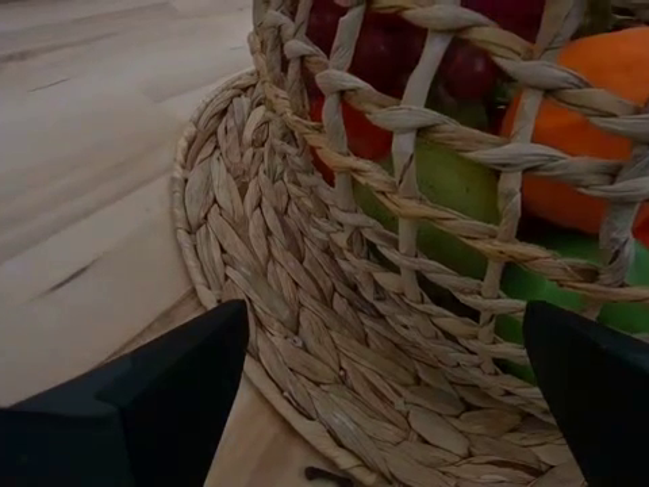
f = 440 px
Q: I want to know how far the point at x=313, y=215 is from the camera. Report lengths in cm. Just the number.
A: 19.0
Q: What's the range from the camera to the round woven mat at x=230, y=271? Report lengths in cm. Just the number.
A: 22.9
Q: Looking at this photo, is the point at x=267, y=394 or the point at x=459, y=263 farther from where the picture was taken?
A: point at x=267, y=394
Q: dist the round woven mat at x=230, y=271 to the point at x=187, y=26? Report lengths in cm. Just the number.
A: 25.5
